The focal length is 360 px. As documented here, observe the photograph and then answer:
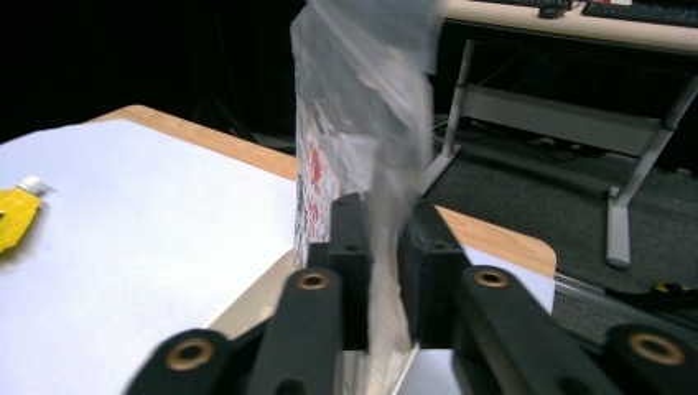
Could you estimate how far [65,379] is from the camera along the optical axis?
0.912 ft

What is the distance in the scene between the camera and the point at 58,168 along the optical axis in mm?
505

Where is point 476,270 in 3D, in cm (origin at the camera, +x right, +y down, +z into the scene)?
(2.6, 1.5, 7.2)

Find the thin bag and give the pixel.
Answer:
(362,106)

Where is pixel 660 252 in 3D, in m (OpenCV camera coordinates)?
(1.182, 0.209, 1.343)

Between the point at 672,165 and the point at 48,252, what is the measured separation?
2337mm

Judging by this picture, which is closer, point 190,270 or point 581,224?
point 190,270

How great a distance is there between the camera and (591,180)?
67.19 inches

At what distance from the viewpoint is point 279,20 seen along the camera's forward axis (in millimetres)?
1471

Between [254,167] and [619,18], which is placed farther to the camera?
[619,18]

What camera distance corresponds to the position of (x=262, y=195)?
46.9 centimetres

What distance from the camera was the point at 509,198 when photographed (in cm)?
158.0

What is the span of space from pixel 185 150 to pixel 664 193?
203.3cm

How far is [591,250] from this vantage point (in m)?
1.339

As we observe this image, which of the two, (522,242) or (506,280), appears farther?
(522,242)

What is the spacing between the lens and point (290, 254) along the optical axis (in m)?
0.326

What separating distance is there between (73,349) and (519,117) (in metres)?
1.675

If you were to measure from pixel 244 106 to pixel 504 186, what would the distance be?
1267 mm
